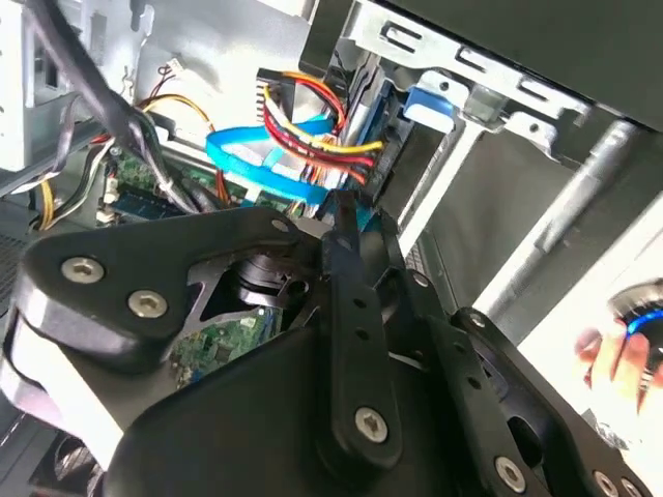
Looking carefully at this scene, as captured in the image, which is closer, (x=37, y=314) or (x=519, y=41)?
(x=37, y=314)

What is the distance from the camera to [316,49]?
124mm

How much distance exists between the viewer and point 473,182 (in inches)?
10.75

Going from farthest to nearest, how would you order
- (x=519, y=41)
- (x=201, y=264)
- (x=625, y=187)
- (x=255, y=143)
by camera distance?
1. (x=255, y=143)
2. (x=625, y=187)
3. (x=519, y=41)
4. (x=201, y=264)

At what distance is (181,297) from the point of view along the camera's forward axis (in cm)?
7.4

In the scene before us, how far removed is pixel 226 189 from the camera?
0.278 m

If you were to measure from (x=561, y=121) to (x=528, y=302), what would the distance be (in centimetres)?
7.1

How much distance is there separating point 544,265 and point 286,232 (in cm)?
10.6

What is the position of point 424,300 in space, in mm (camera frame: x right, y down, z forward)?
(27, 15, 116)

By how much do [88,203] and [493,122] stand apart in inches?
12.68

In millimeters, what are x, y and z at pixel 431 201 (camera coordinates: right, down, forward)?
(41, -18, 166)

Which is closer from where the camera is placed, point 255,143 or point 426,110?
point 426,110

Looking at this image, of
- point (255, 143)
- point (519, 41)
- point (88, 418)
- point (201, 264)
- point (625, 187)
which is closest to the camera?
point (88, 418)

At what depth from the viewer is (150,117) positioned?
301mm

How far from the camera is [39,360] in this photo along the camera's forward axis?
0.222 feet

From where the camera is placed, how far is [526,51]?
117 millimetres

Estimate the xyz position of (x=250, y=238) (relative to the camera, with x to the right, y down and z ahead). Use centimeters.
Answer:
(-1.9, -0.2, 10.0)

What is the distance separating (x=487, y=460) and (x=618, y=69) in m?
0.117

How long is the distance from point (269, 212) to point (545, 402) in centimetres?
8.3

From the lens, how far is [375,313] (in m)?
0.091

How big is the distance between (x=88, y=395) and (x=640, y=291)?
0.443 m

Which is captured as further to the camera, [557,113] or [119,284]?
[557,113]

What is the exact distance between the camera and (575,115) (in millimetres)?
133
